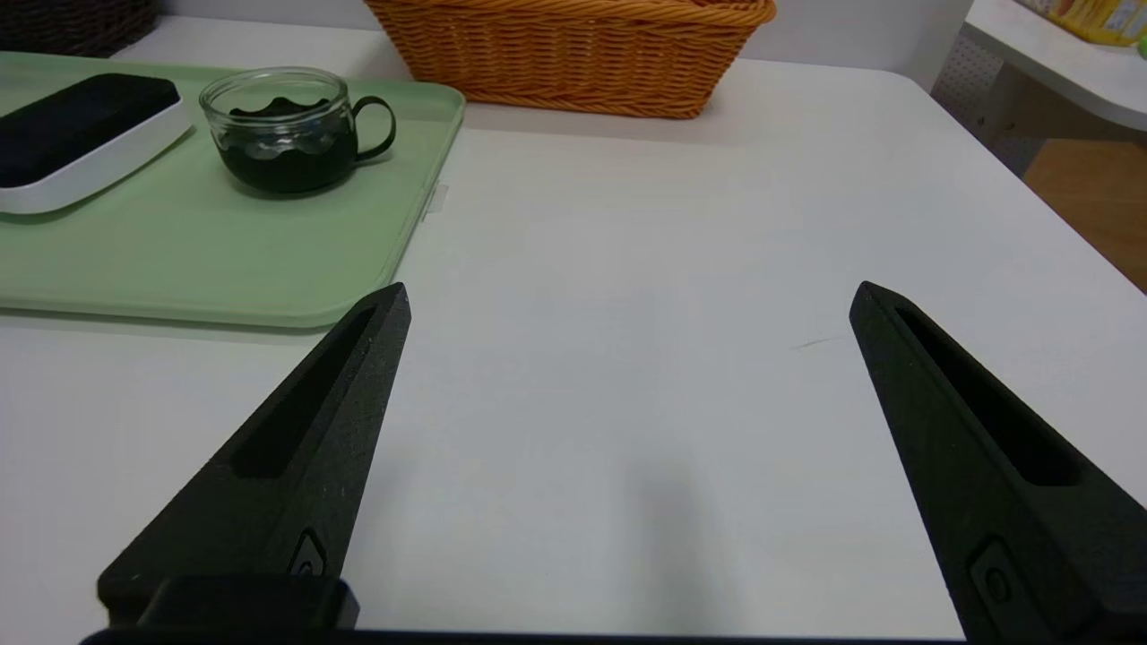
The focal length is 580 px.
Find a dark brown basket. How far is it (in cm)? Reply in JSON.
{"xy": [77, 28], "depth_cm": 44.7}
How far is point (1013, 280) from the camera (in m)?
0.33
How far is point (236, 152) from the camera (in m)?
0.32
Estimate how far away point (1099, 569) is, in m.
0.06
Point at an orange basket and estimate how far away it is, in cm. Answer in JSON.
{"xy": [615, 56], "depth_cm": 41.2}
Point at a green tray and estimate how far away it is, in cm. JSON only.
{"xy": [176, 247], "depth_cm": 29.6}
